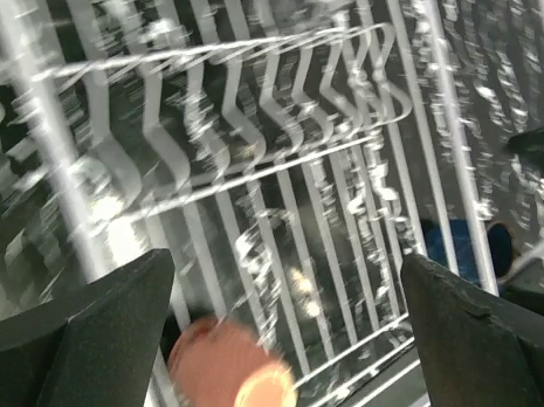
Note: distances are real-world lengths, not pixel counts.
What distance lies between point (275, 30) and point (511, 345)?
399mm

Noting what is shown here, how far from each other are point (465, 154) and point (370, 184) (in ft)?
0.534

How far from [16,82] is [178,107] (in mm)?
116

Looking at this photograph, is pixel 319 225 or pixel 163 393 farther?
pixel 319 225

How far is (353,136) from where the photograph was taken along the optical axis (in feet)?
1.545

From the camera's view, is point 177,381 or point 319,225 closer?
point 177,381

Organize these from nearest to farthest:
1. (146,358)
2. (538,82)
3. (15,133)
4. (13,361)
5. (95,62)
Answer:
(13,361) → (146,358) → (15,133) → (95,62) → (538,82)

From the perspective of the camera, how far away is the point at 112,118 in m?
0.355

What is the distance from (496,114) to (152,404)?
53.4cm

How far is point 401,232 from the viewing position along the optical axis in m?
0.504

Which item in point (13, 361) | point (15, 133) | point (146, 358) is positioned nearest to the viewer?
point (13, 361)

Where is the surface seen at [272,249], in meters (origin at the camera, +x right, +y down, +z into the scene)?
(0.000, 0.043, 0.422)

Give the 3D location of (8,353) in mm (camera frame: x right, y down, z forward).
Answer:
(-38, 22, 67)

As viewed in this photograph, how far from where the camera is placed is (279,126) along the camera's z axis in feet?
1.402

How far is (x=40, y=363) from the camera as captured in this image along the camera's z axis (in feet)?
0.241

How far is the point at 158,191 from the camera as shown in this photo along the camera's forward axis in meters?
0.371

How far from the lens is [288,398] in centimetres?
29.5

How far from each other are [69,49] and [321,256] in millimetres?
280

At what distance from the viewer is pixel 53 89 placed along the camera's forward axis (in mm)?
335

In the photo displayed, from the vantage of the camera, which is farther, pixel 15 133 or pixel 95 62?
pixel 95 62

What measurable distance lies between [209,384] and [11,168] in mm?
200

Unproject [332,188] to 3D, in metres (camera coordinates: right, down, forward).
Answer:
(0.062, -0.015, 0.457)

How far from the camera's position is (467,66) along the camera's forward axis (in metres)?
0.564
